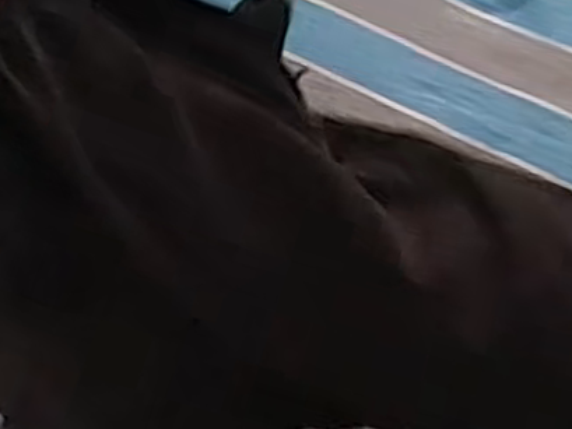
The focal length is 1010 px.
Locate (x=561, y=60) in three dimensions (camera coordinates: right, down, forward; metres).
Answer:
(0.210, -0.117, 0.748)

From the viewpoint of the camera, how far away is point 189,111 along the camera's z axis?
53.6 centimetres

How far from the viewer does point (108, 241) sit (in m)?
0.557

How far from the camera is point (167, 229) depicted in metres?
0.562

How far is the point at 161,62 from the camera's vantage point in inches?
20.96

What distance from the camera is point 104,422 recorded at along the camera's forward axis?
61.7cm

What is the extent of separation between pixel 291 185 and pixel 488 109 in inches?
9.70

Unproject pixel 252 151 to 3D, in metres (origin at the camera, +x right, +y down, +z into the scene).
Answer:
(-0.018, -0.034, 0.552)

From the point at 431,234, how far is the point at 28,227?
0.729 feet

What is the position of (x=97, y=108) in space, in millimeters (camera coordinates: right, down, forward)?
(-94, -54, 518)

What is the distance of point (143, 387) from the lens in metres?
0.615

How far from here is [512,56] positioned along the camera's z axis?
757mm

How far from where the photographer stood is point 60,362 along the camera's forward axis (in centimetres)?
59.0

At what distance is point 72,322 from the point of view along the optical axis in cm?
57.8
